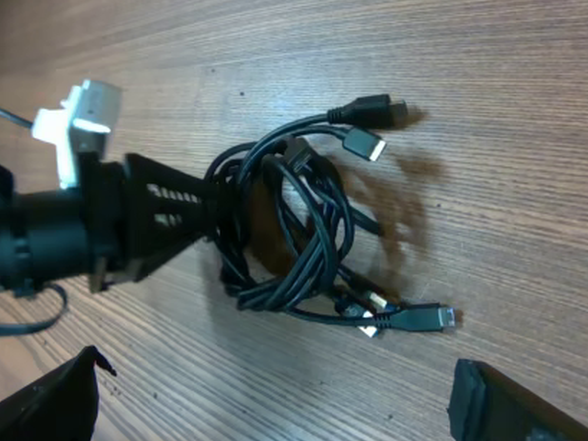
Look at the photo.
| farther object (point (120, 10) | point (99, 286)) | Point (120, 10). |
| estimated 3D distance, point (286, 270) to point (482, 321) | 13.3 cm. |
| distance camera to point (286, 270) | 32.9 cm. |
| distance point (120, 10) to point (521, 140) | 46.5 cm. |
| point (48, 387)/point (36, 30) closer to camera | Point (48, 387). |
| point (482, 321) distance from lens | 25.1 cm. |
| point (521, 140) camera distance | 25.2 cm. |
